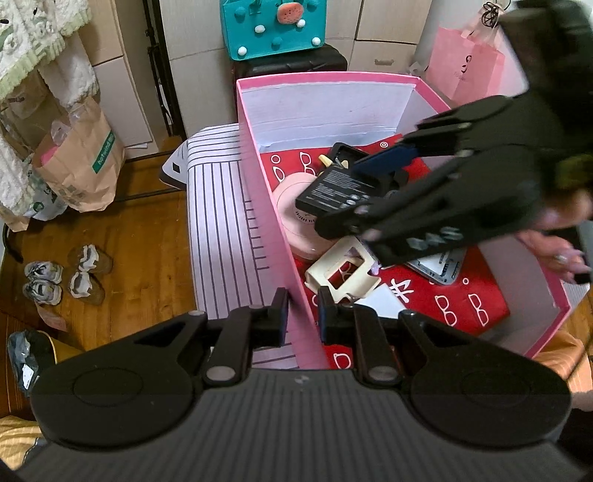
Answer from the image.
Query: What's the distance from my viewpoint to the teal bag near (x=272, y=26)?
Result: 62.7cm
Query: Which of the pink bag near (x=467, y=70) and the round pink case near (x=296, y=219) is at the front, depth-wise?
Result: the round pink case
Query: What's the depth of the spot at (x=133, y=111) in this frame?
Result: 93.5cm
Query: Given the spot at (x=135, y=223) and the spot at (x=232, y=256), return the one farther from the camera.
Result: the spot at (x=135, y=223)
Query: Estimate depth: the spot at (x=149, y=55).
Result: 87.4cm
